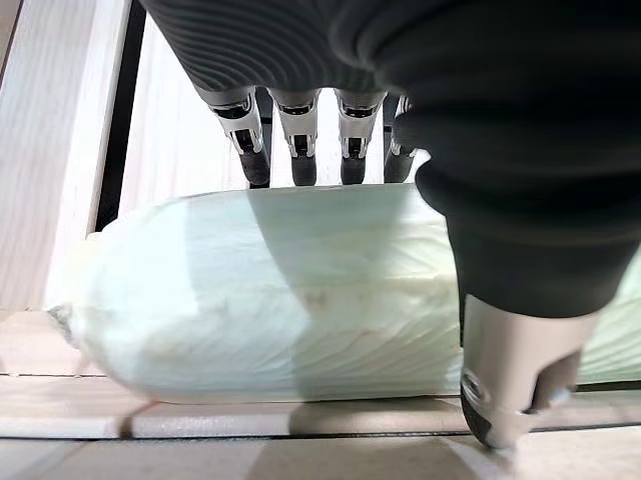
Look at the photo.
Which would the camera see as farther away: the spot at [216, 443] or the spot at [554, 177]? Farther: the spot at [216, 443]
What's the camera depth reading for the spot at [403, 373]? About 9.9 cm from the camera.
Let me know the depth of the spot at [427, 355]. Roughly 9.1 cm from the viewpoint.
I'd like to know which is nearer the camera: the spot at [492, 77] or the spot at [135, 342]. The spot at [492, 77] is closer.
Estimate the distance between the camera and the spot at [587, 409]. Roughly 8.8 cm from the viewpoint.
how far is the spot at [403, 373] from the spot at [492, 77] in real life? It comes to 8.3 cm.
